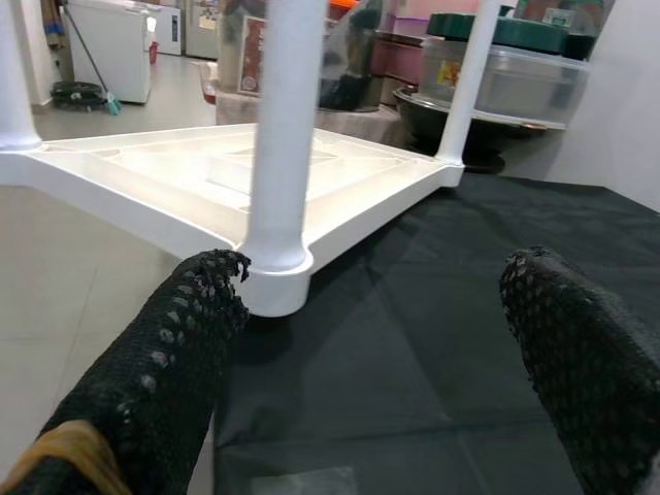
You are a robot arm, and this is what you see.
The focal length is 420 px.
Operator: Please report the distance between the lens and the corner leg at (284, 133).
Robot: 23.5 cm
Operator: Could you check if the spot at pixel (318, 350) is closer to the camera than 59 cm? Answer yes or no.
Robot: yes
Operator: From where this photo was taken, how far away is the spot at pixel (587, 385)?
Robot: 6.9 cm
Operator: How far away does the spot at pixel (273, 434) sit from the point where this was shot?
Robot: 23.9 cm
